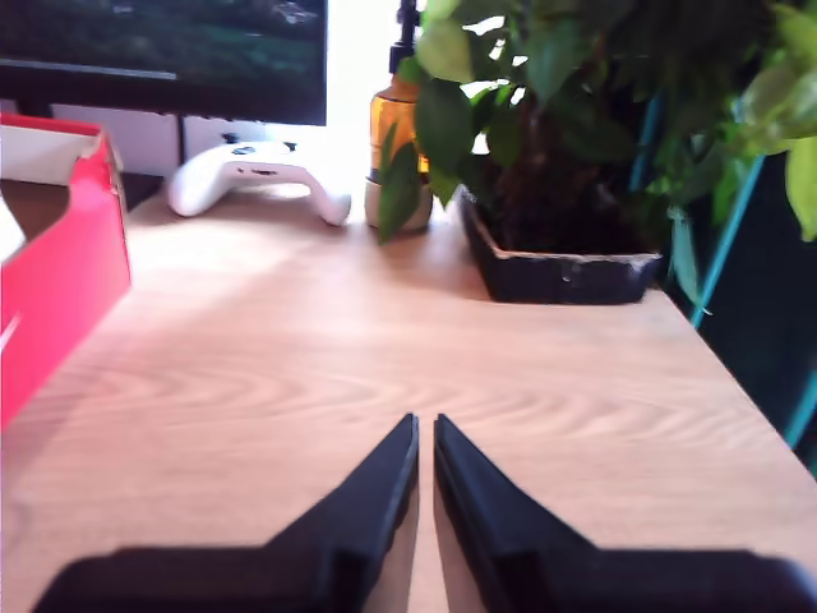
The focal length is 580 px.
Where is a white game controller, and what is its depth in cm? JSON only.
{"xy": [222, 169], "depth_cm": 51.2}
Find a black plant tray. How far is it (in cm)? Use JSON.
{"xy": [515, 275], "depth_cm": 40.2}
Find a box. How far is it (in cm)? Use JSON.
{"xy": [67, 275], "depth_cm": 31.8}
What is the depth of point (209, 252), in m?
0.45
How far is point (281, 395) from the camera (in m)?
0.32
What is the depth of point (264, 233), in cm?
49.0
